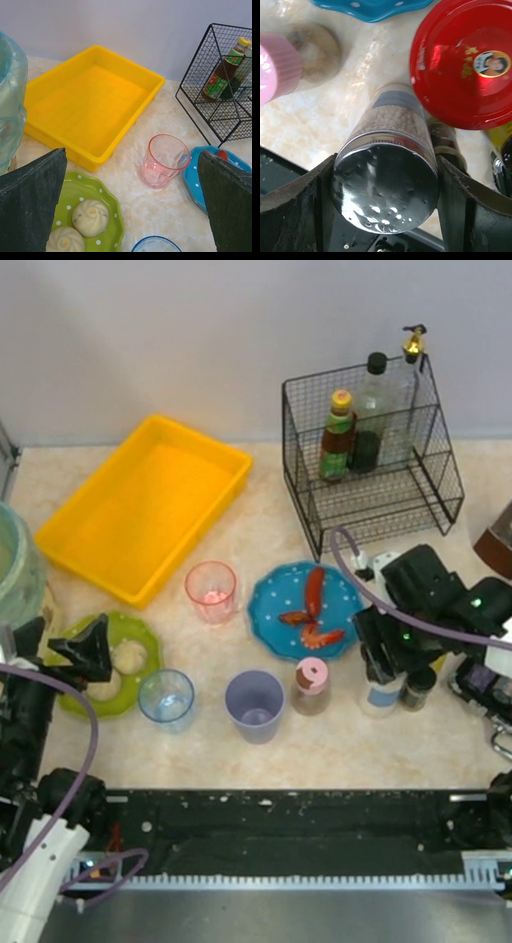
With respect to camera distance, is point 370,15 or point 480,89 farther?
point 370,15

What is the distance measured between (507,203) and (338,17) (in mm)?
223

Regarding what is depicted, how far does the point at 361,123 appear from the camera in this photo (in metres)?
0.145

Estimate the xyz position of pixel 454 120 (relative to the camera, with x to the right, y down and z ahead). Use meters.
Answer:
(0.034, -0.002, 0.113)

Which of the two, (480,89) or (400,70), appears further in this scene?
(400,70)

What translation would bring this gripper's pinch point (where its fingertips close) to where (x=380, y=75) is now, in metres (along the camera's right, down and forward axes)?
(-0.006, -0.076, 0.096)

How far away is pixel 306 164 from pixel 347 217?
0.207m

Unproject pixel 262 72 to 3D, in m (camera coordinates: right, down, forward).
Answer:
(-0.079, -0.034, 0.146)

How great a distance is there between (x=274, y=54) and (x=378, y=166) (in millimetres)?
101

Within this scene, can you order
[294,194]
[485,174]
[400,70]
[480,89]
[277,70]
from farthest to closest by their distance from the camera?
[485,174]
[400,70]
[277,70]
[480,89]
[294,194]

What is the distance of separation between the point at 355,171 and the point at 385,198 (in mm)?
20

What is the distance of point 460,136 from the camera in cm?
26.0

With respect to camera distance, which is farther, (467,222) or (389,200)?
(389,200)

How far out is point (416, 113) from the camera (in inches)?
6.36

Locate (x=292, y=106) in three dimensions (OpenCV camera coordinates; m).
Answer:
(-0.112, -0.023, 0.275)

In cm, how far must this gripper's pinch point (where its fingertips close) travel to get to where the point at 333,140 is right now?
15.2

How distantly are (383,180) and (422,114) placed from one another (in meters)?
0.078

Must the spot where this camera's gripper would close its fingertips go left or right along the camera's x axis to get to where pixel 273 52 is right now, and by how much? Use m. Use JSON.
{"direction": "left", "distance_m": 0.073}

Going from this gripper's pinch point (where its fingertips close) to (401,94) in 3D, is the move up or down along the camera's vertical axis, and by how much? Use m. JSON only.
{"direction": "up", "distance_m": 0.048}

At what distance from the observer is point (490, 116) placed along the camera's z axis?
0.109 m

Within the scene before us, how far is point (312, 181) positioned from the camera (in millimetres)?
96

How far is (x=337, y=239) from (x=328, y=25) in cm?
29.6

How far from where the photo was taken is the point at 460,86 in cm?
10.5

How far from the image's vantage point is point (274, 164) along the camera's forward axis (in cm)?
30.9

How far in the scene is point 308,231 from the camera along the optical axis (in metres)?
0.088

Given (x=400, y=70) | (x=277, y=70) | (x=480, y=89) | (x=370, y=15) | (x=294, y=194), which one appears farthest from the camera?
(x=400, y=70)

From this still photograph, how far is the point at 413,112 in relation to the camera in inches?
6.24
